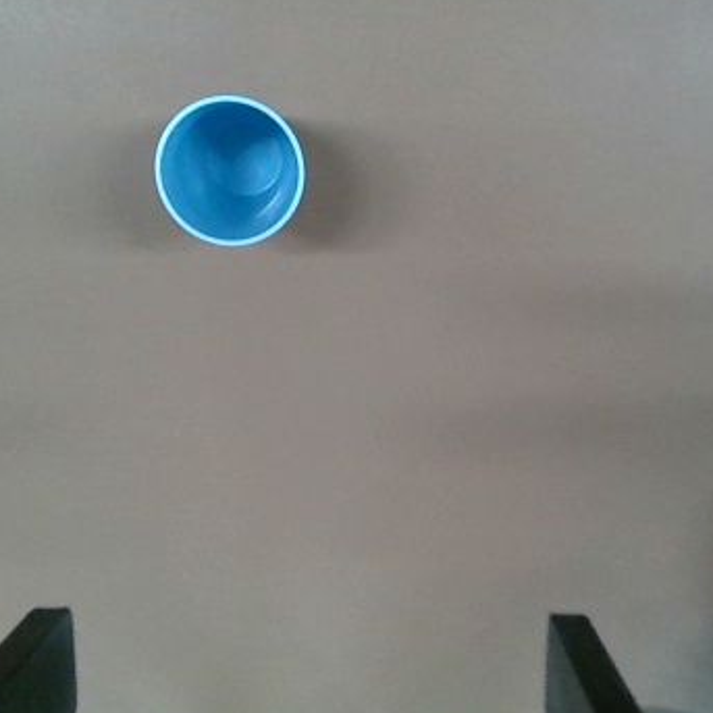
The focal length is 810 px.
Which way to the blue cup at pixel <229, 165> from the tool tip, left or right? Left.
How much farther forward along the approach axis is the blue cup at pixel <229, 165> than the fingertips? ~0.380 metres.
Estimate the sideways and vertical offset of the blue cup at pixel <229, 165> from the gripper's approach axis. Left: 0.078 metres, up: 0.131 metres.
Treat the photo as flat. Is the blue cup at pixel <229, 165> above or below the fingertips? Above.
